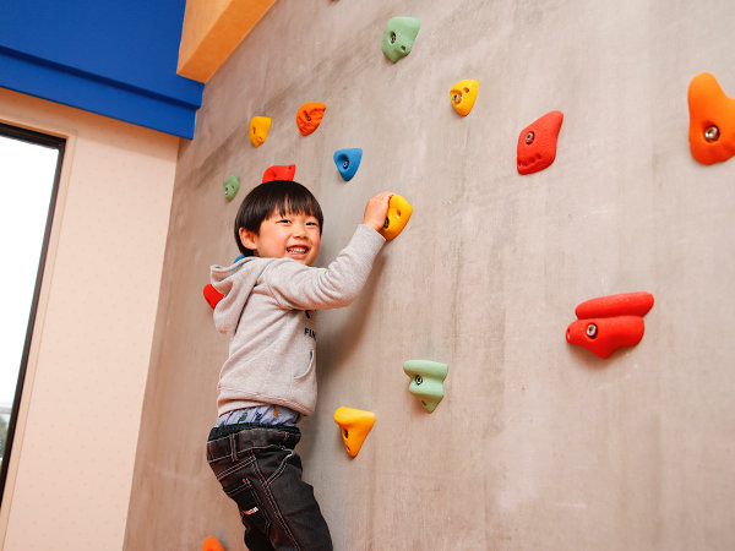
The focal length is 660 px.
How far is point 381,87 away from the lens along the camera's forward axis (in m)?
1.70

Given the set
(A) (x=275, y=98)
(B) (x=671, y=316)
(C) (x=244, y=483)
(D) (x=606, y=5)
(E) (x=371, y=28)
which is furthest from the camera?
(A) (x=275, y=98)

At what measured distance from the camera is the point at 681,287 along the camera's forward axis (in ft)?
3.01

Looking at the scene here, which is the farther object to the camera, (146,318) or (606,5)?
(146,318)

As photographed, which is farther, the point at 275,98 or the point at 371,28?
the point at 275,98

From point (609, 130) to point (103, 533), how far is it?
2651mm

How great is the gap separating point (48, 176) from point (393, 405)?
2.36 meters

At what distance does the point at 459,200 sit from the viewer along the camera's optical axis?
1.34 m

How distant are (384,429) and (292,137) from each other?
1.08 meters

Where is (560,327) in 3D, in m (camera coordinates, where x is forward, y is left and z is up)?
(1.08, -0.31, -0.08)

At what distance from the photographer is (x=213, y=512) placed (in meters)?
2.09

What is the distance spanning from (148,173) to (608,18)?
8.23 ft

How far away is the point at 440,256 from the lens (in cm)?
136

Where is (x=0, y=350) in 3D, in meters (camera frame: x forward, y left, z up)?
(2.84, 1.58, -0.32)

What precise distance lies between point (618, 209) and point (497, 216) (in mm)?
262

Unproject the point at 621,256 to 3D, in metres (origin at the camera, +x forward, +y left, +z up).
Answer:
(1.01, -0.39, 0.03)

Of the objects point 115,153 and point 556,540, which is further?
point 115,153

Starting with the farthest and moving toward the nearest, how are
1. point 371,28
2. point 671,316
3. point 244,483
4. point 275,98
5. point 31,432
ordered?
point 31,432 > point 275,98 > point 371,28 > point 244,483 > point 671,316

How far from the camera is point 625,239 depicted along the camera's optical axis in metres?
1.01

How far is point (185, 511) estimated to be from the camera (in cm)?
228

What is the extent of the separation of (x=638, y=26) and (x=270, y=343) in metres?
0.99

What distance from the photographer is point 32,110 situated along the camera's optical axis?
2945 millimetres

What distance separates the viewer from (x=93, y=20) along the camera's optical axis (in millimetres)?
2848
